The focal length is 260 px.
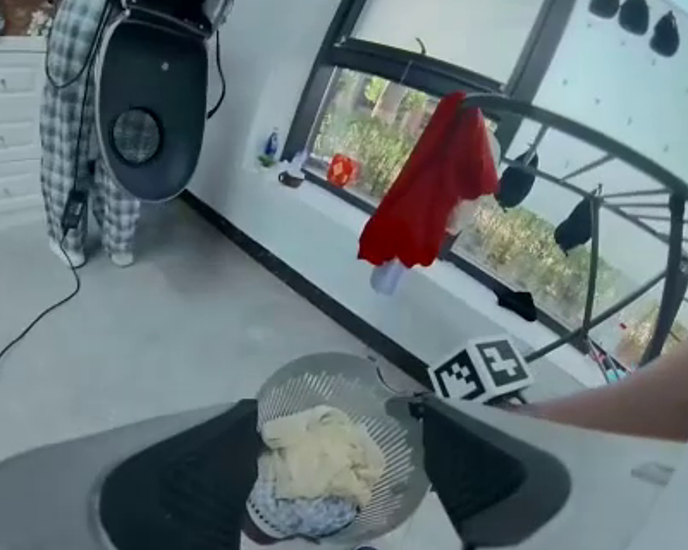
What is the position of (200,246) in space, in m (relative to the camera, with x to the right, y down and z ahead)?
(-0.669, -0.133, 1.128)

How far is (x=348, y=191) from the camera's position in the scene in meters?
1.217

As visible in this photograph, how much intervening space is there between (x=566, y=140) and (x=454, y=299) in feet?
2.589

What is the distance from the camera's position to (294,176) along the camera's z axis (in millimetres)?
1070

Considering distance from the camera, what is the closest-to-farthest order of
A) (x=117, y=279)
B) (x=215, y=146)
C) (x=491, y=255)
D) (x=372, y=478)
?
(x=372, y=478) < (x=117, y=279) < (x=491, y=255) < (x=215, y=146)

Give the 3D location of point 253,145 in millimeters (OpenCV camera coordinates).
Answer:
(-411, -590, 1082)

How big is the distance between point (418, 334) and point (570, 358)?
598 mm

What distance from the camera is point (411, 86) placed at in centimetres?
96.0

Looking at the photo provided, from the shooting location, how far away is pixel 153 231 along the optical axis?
1.075 metres

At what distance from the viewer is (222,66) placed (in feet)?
3.335

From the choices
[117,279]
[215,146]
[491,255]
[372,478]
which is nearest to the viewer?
[372,478]

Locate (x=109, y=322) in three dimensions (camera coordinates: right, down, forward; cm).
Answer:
(-72.2, 14.5, 63.9)

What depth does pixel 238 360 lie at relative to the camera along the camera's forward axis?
75.2 cm

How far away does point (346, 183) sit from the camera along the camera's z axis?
1228mm

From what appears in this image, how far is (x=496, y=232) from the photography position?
100.2 cm

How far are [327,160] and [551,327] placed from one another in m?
1.321

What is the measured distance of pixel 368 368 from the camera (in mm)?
542

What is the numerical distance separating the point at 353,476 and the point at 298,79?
1.481 m

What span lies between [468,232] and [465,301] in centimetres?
40.2

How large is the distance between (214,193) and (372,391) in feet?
3.980

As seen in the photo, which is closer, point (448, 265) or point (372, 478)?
point (372, 478)

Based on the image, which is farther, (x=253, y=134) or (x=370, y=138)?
(x=370, y=138)

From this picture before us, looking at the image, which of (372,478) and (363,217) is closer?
(372,478)
